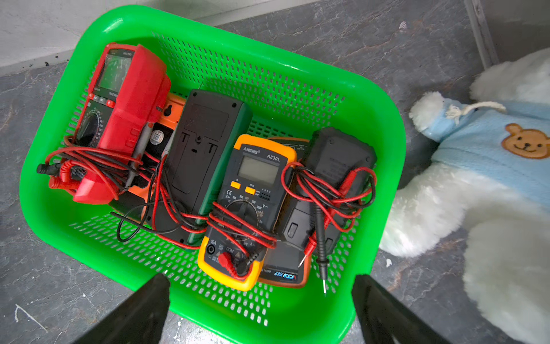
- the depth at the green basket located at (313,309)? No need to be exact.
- 0.20 metres, roughly.
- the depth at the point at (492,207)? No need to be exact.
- 0.20 metres, roughly.
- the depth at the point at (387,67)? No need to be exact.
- 0.29 metres, roughly.
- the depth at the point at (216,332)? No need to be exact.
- 0.18 metres, roughly.
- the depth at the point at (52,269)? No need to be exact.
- 0.30 metres, roughly.
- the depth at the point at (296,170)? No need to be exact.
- 0.19 metres, roughly.
